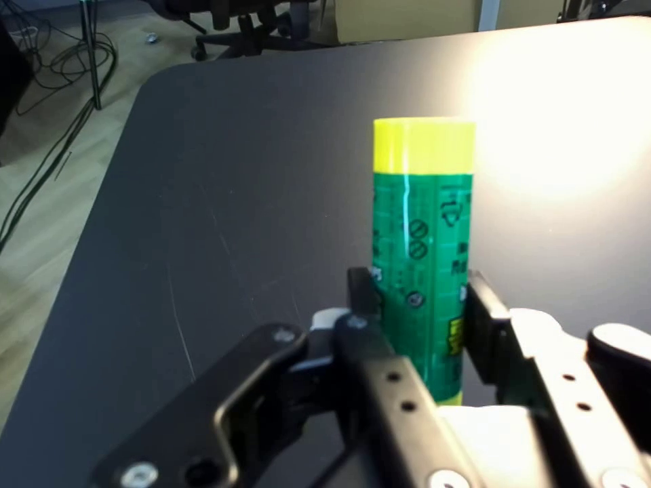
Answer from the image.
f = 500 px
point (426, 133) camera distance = 13.9 centimetres
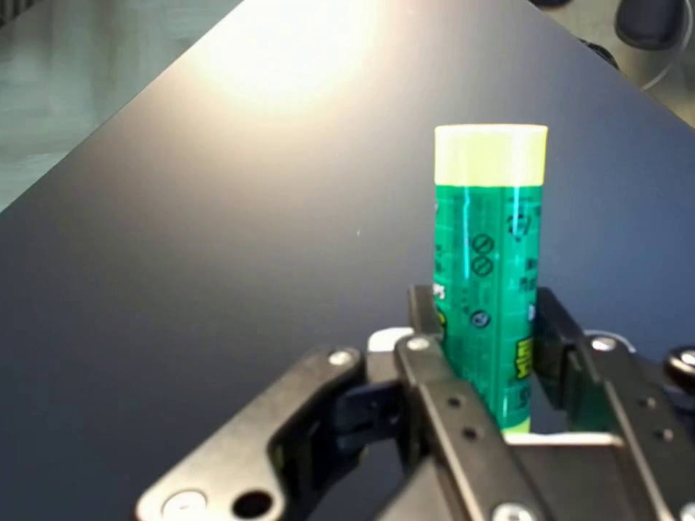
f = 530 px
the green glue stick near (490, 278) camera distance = 14.2 centimetres
